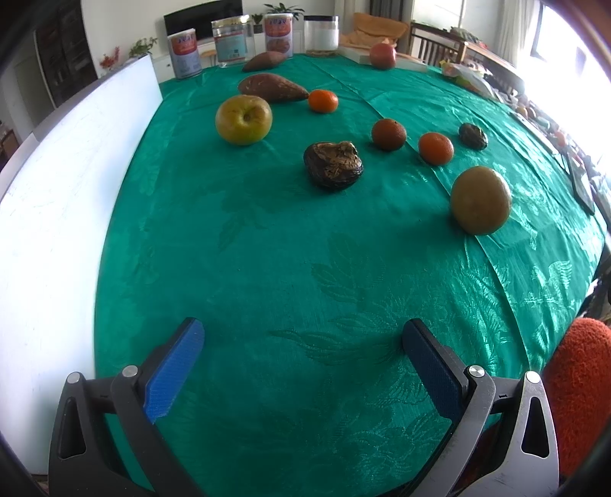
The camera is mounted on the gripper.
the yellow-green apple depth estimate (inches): 7
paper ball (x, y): Not in view
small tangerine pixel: [323, 100]
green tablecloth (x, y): [306, 287]
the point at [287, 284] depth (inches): 5
